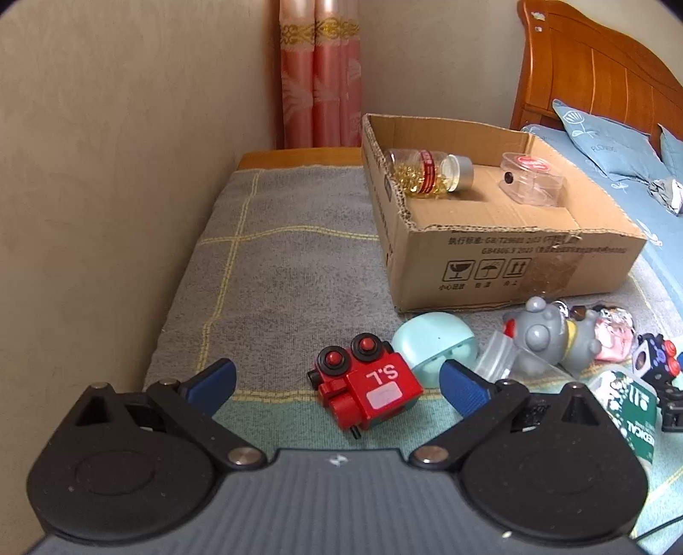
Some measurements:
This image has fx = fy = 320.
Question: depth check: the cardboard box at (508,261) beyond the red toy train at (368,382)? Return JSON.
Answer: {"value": true}

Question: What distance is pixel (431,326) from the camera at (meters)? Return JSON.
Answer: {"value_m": 0.200}

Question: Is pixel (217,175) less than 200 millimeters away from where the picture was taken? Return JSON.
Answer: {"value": false}

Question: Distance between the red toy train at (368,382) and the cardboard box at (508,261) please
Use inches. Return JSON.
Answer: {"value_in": 4.9}

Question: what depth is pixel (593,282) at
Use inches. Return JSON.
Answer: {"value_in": 8.8}

